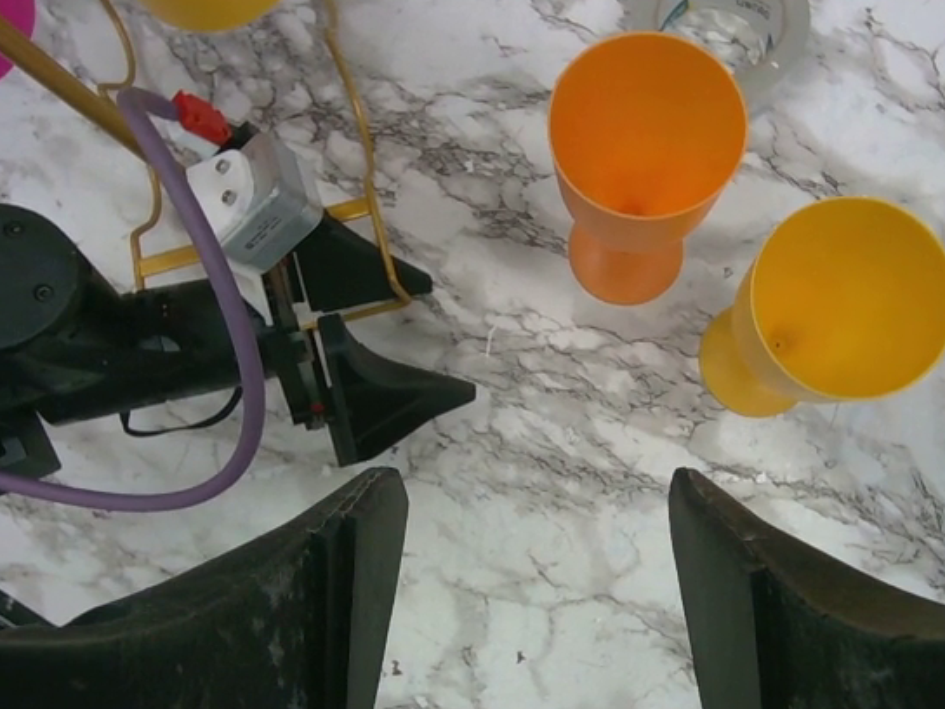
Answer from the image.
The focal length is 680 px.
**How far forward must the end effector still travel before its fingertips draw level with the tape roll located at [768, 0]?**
0.384 metres.

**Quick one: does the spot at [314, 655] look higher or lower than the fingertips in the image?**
Lower.

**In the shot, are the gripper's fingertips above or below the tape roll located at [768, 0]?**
Below.

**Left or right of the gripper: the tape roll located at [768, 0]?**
Right.

